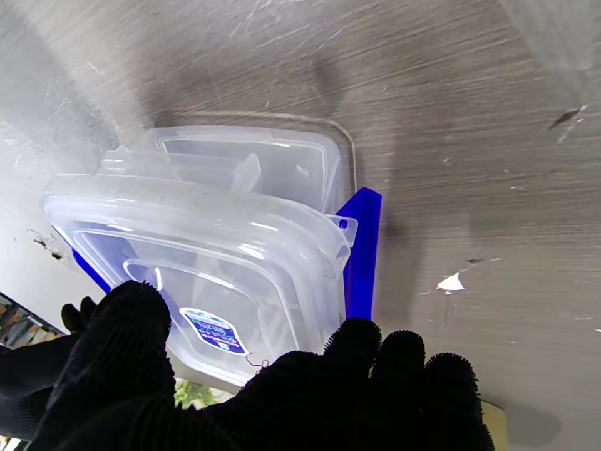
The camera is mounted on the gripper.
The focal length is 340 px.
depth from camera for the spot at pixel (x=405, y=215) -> 18.6 cm
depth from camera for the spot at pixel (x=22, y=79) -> 19.2 cm
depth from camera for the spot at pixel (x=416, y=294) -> 23.6 cm
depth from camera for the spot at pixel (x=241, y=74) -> 15.1 cm
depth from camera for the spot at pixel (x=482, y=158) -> 15.0 cm
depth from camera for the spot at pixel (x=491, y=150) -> 14.6 cm
